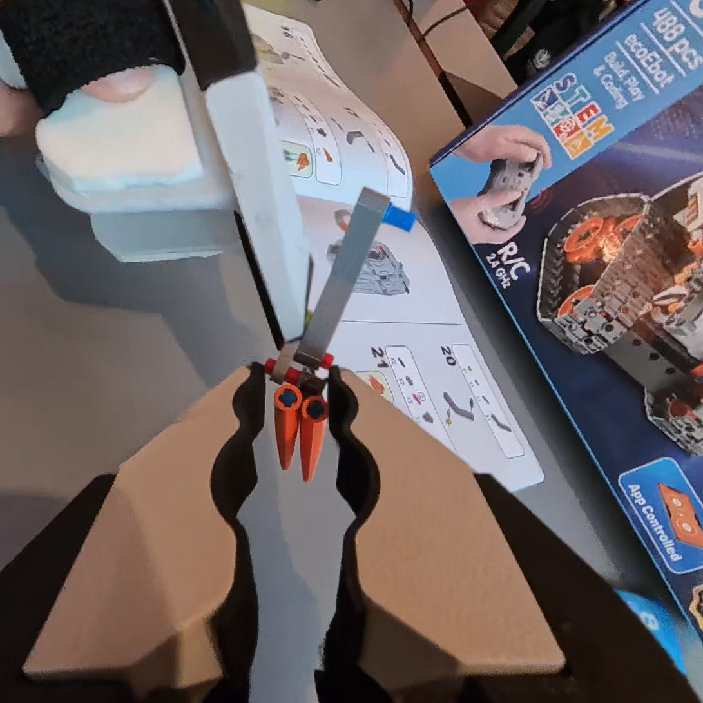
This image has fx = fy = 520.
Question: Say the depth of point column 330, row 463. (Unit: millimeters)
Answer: ~211 mm

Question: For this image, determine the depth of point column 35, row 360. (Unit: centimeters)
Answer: ~16.4 cm

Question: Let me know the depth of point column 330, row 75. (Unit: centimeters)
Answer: ~39.7 cm

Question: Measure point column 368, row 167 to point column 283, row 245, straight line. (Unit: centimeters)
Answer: ~20.7 cm

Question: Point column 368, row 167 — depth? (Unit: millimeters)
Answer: ~328 mm

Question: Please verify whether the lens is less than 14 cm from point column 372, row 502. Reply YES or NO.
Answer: YES

